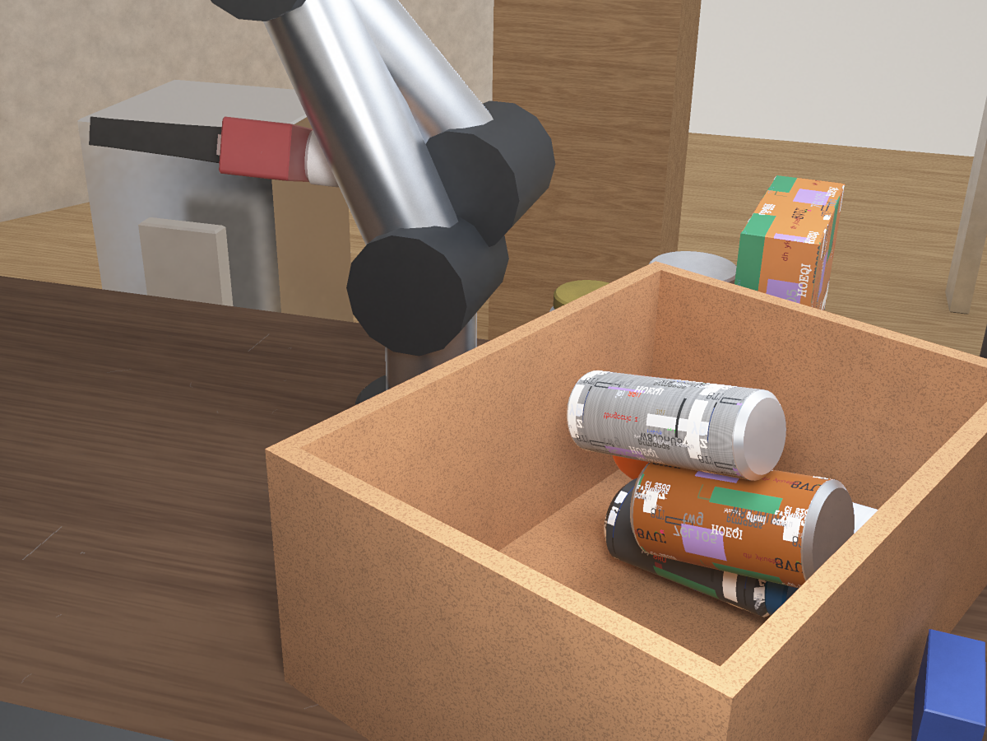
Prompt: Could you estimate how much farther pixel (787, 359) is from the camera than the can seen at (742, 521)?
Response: 7.4 inches

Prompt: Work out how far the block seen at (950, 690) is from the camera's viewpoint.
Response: 25.6 inches

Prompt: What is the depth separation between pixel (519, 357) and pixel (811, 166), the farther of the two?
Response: 156.8 inches

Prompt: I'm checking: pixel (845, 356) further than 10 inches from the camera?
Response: yep

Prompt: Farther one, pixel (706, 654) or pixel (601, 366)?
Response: pixel (601, 366)

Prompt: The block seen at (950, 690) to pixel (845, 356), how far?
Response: 10.0 inches

